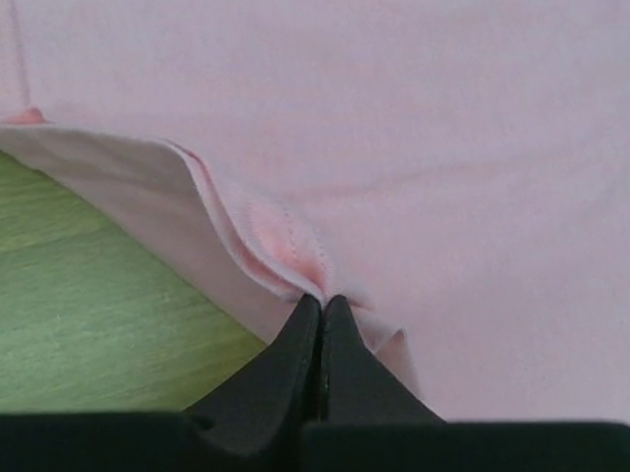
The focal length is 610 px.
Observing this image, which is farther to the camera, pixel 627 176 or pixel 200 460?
pixel 627 176

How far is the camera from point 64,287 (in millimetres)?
209

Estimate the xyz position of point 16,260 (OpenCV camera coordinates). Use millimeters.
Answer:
(-99, 8, 208)

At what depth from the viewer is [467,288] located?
23.4cm

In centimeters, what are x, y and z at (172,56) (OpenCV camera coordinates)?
(-5.3, -6.7, 23.0)

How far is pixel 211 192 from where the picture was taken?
0.190 m

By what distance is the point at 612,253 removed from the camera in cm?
24.8

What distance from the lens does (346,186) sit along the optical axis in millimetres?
233

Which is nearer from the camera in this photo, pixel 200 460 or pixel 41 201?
pixel 200 460

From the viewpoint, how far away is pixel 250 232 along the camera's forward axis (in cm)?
18.9

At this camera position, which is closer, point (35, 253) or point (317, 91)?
point (35, 253)

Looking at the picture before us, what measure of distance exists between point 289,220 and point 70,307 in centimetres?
8.0

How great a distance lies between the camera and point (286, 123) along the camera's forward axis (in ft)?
0.765

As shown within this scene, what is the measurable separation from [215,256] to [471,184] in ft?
0.351

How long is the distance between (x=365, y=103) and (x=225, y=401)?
17.6 cm

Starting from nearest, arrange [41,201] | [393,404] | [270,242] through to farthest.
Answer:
[393,404] → [270,242] → [41,201]

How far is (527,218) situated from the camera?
0.800 ft

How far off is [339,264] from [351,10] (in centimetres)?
10.4

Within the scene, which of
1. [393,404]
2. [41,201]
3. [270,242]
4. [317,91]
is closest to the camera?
[393,404]

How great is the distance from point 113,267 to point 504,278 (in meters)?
0.146

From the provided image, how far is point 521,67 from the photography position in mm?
256

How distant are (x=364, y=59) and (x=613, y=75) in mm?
116

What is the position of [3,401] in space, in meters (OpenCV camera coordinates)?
(-0.099, 0.053, 0.200)
